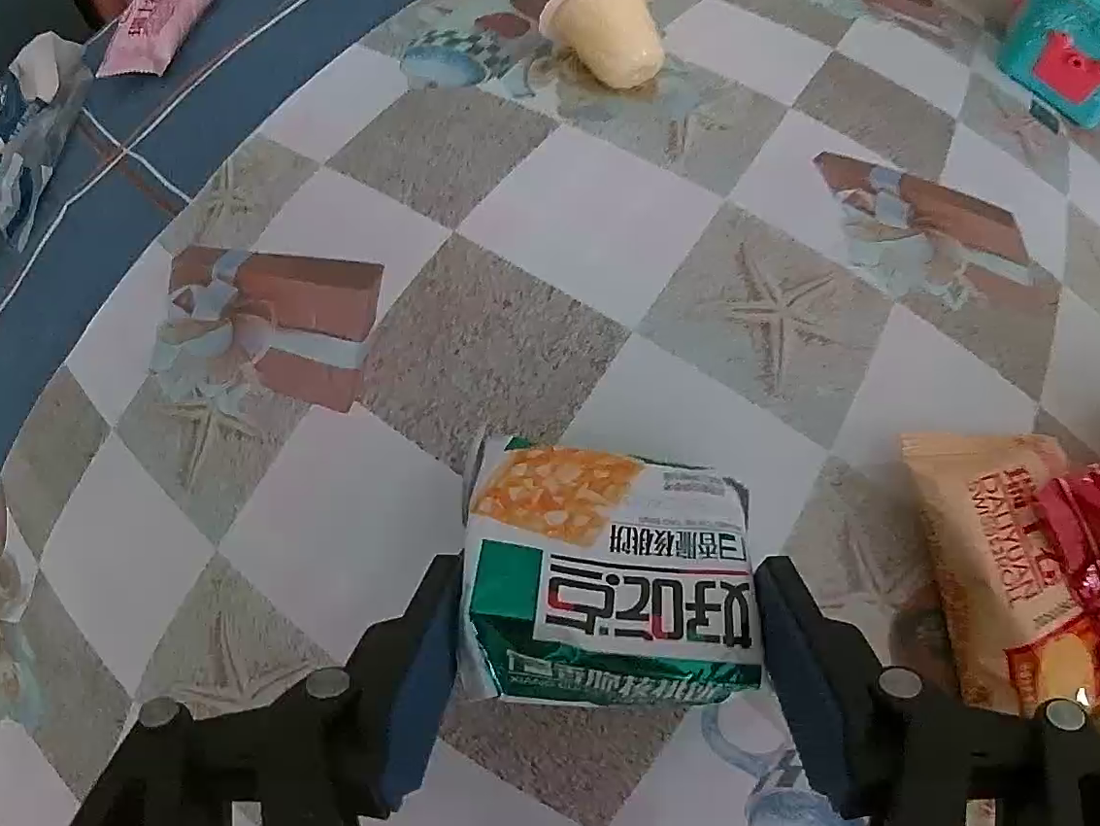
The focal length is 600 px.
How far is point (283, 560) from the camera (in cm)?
14.5
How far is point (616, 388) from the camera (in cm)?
16.5
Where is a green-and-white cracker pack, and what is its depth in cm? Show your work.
Pixel: (610, 573)
Opposite edges: (464, 569), (749, 574)
Apparent size = √((749 - 464)² + (574 - 569)²) = 285 px
True size ≈ 5.6 cm
Distance = focal length × true size / apparent size = 600 × 5.6 / 285 = 11.8 cm
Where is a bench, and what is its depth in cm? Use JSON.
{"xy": [513, 330], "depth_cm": 17.0}
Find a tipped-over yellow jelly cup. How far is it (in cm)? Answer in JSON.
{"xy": [605, 24], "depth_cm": 18.1}
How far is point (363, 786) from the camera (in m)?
0.061
